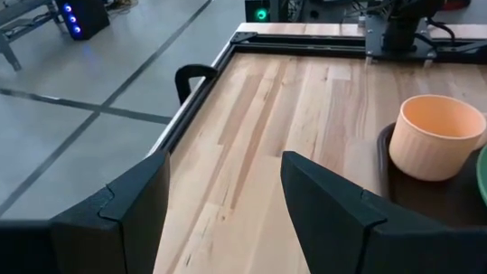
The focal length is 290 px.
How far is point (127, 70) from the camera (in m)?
2.661
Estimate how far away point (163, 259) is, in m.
0.377
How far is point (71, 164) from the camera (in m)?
1.833
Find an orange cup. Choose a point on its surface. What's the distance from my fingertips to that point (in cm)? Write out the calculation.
Where the fingertips would meet: pixel (230, 166), depth ≈ 11.0 cm
Orange cup: pixel (441, 126), depth ≈ 39.2 cm
Forward = object depth - fingertip depth = 39.2 - 11.0 = 28.2 cm
Right of the fingertips ≈ 31.2 cm
Down from the fingertips ≈ -0.5 cm
Distance = sqrt(forward^2 + right^2 + down^2) = sqrt(28.2^2 + 31.2^2 + (-0.5)^2) = 42.1 cm
